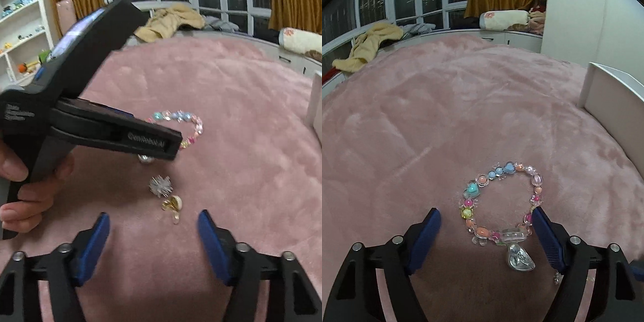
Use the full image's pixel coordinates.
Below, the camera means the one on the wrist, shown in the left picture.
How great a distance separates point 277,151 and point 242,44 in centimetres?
57.2

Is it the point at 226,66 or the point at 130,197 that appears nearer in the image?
the point at 130,197

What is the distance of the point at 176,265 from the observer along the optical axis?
0.10 m

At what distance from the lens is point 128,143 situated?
0.321 feet

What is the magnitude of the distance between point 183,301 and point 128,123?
0.12 metres

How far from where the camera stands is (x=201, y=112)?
0.22 m

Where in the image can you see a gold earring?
(172,203)

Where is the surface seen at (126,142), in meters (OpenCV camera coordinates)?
(-0.020, -0.011, 0.097)

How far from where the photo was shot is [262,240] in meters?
0.10

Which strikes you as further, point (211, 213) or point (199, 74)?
point (199, 74)

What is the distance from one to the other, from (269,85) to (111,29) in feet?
1.13

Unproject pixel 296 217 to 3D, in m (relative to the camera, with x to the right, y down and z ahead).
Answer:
(0.117, 0.046, 0.105)

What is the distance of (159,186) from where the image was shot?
152 mm

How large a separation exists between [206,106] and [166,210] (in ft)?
0.54

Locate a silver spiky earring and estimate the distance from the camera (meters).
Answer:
(160, 185), 0.153 meters

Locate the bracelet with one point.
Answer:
[182, 123]

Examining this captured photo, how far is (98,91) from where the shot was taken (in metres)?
0.29

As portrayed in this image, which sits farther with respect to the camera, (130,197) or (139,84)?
(139,84)

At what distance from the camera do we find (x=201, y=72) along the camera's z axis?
1.046 ft

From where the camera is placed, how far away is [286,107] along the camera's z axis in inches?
8.94
